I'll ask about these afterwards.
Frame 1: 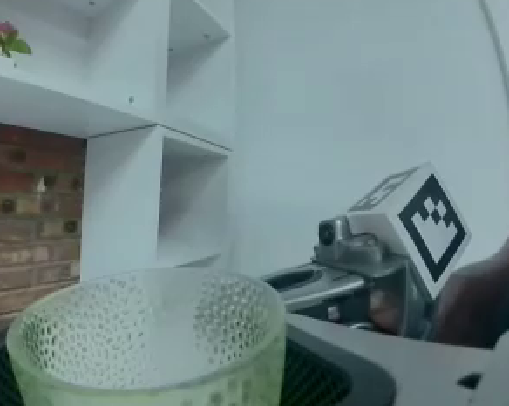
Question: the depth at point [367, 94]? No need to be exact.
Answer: Depth: 28 inches.

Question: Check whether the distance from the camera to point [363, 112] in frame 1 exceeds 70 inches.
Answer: no

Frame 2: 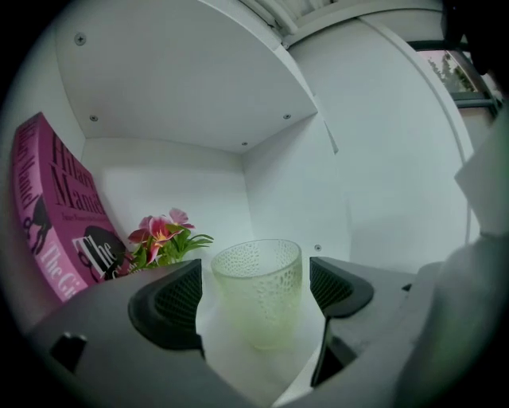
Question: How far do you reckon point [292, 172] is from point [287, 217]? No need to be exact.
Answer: Roughly 4 inches.

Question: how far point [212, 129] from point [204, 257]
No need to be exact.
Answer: The distance is about 10 inches.

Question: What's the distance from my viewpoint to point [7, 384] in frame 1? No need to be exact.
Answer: About 2 inches.

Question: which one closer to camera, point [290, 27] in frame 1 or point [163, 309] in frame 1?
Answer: Point [163, 309] in frame 1 is closer.

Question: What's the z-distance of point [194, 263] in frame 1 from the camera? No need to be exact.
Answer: That's 26 inches.

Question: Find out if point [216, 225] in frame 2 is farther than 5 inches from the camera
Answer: yes

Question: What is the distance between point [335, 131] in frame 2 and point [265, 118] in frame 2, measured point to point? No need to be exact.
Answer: About 15 inches apart.

